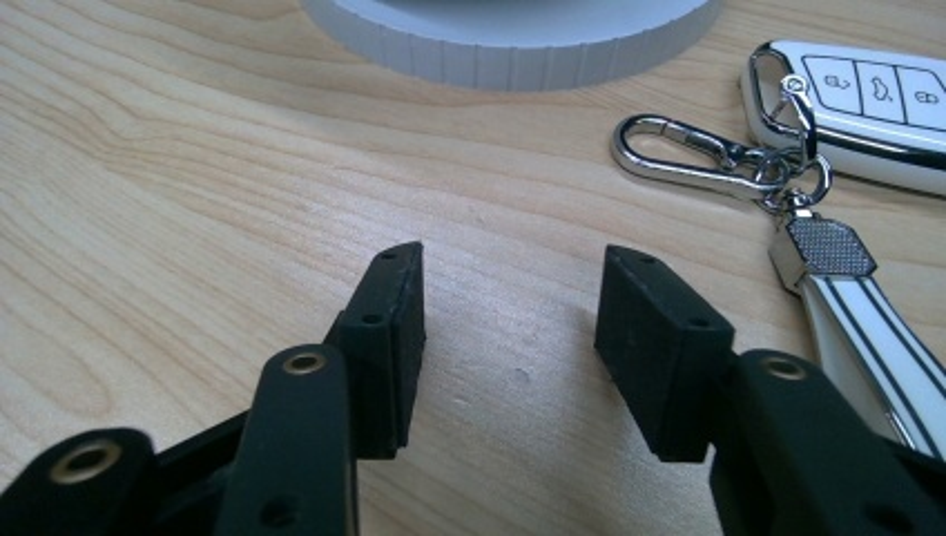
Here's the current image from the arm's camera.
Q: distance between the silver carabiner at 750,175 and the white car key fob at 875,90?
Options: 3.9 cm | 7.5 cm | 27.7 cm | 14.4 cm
3.9 cm

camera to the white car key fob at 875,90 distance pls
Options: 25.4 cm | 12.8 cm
12.8 cm

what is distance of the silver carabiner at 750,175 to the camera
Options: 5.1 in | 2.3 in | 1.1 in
5.1 in

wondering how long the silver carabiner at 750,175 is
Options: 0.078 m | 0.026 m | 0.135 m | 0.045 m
0.045 m

